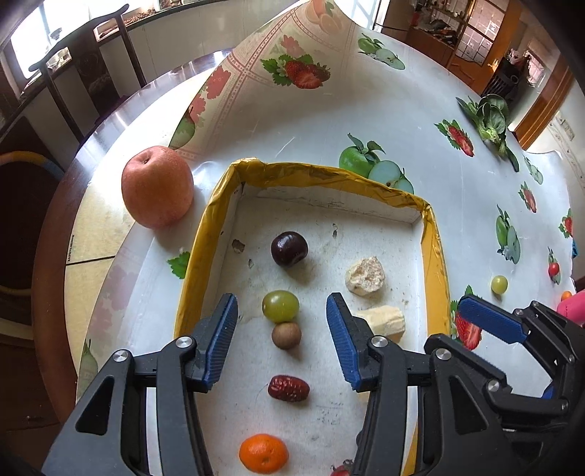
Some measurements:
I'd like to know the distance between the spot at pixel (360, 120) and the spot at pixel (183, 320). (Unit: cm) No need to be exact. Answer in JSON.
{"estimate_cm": 27}

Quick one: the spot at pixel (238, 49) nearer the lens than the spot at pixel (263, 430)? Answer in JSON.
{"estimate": false}

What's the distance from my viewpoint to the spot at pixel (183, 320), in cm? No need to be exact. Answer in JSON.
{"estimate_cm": 12}

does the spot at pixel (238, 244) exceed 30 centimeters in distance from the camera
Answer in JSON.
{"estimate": false}

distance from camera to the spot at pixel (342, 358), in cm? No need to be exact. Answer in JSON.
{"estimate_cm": 8}

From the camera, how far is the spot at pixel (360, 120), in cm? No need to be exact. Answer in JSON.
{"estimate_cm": 23}

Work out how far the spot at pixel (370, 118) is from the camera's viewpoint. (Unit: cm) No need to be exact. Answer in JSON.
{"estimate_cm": 23}

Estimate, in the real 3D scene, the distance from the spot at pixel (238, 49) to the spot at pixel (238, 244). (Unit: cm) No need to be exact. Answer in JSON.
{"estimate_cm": 22}

